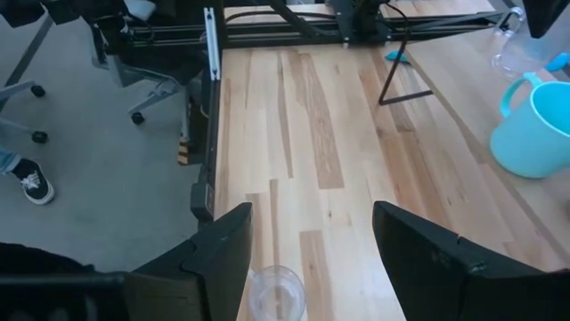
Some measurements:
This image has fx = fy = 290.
- Is the gap between the fingertips and the turquoise mug smaller than 160 mm?
- No
